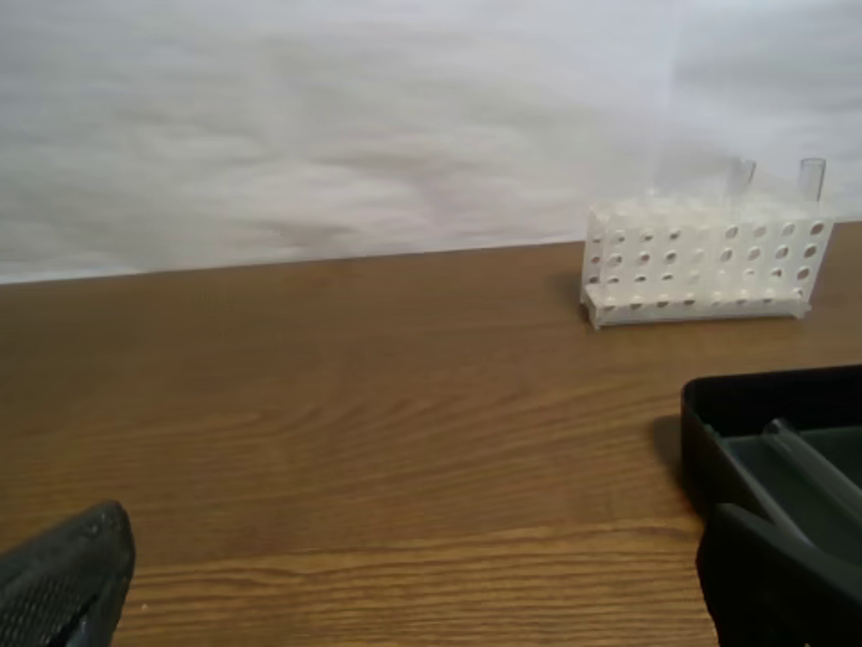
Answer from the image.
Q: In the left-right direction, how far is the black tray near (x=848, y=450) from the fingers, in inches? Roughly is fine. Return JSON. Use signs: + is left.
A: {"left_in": -10}
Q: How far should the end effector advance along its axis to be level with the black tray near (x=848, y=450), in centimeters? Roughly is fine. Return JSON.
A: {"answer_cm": 21}
